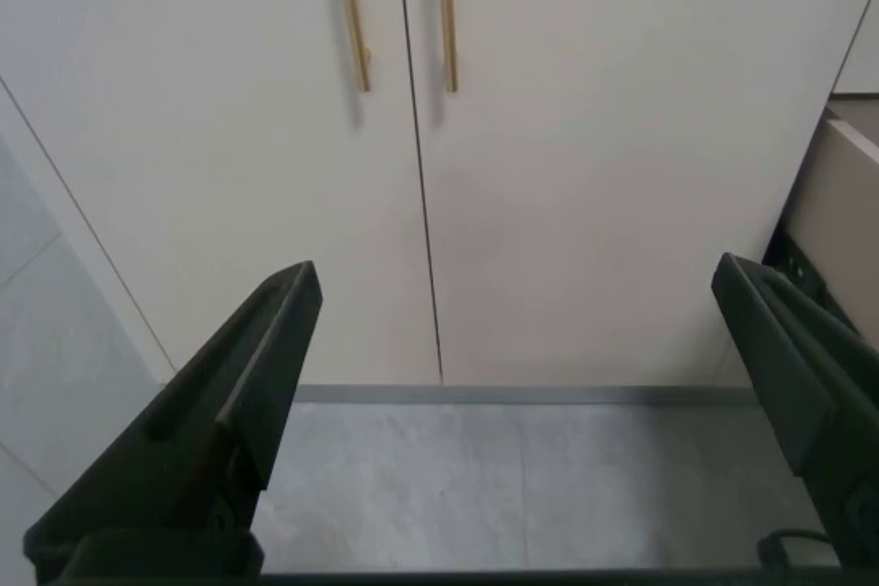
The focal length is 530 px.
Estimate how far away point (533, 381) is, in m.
0.812
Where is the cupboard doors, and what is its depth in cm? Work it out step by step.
Pixel: (450, 179)
Edges: (425, 192), (787, 192)
Apparent span = 787 - 425 = 362 px
True span ≈ 40.3 cm
Distance from the camera = focal length × true span / apparent span = 530 × 40.3 / 362 = 59.0 cm
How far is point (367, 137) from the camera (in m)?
0.546
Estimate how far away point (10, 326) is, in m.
0.549
